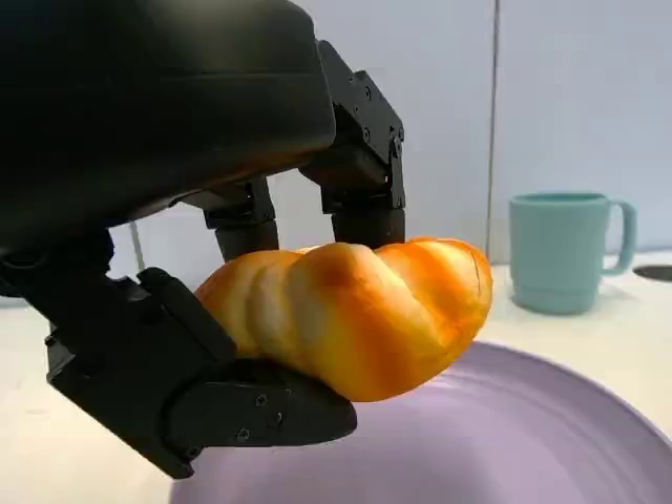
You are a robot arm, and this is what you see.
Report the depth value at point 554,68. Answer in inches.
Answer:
17.7
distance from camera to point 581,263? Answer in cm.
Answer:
35.1
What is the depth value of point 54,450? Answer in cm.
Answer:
23.0
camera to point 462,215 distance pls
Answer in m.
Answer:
0.496
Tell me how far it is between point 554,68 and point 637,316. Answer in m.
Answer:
0.277
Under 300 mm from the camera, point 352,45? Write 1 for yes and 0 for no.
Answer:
0
